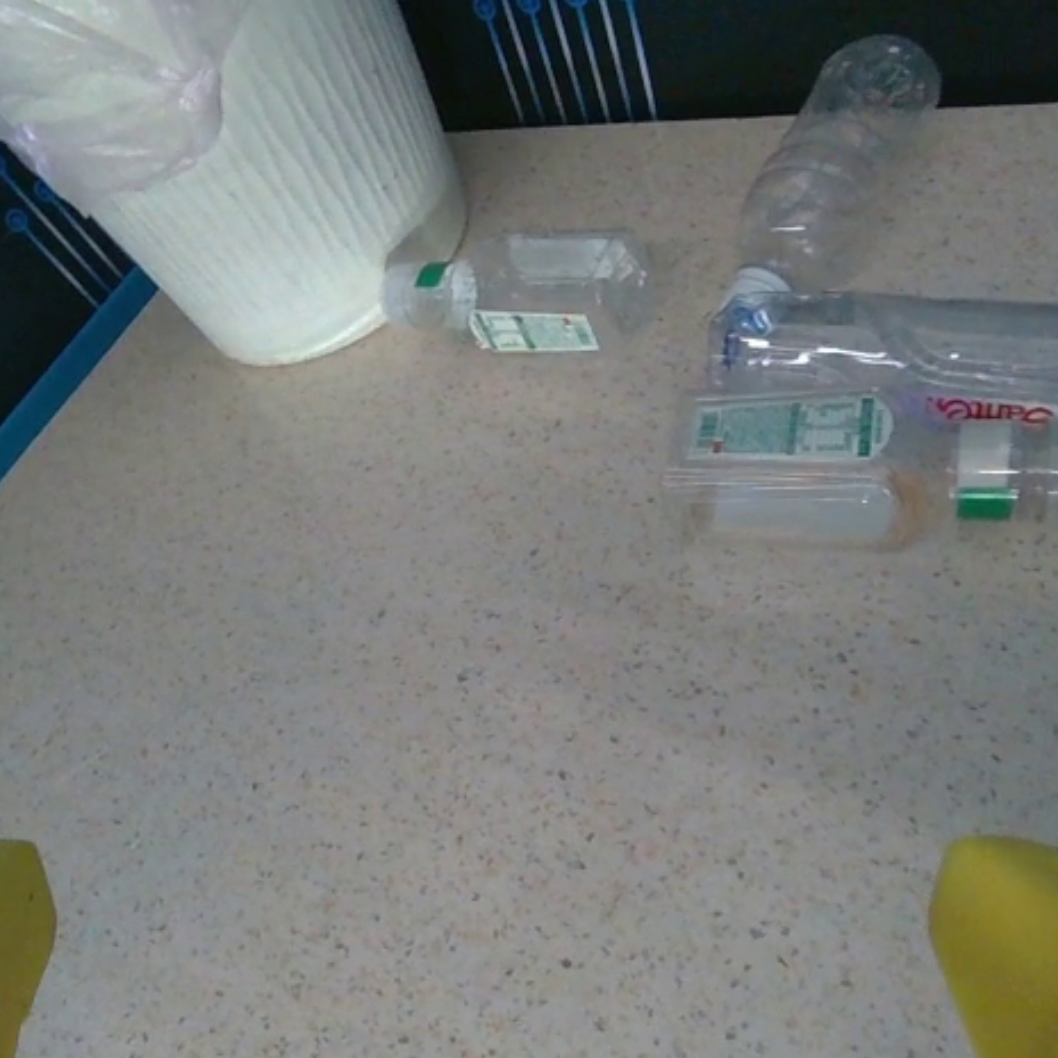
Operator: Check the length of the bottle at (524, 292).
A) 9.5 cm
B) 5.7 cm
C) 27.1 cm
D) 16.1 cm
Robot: D
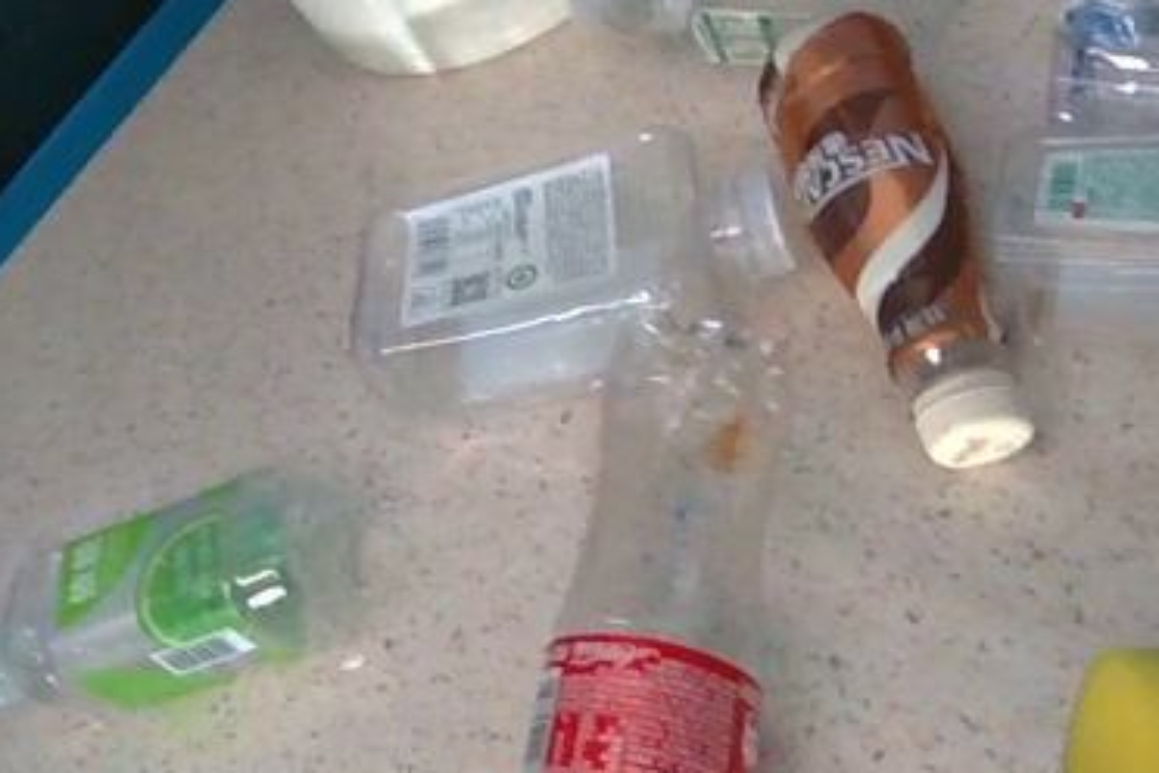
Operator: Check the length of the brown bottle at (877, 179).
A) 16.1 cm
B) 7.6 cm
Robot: A
